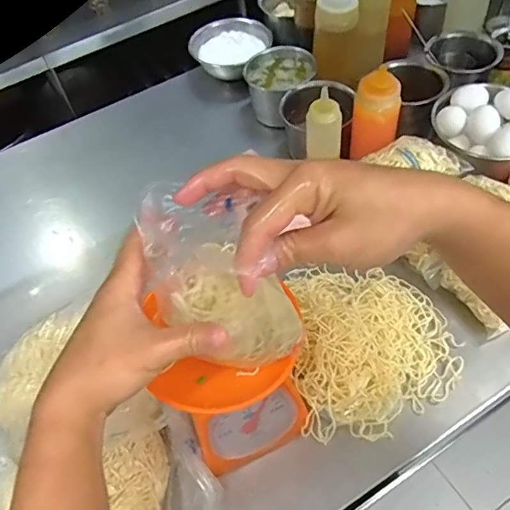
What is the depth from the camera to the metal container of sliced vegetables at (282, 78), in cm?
86.9
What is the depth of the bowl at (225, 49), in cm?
94.5
